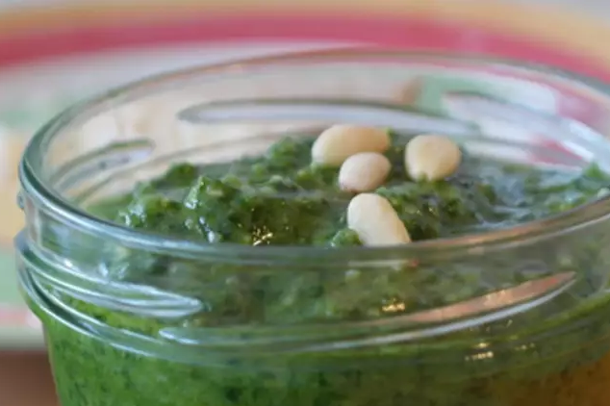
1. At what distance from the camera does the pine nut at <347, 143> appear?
9.3 inches.
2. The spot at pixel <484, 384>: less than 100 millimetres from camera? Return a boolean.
False
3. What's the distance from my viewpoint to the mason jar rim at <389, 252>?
7.7 inches.
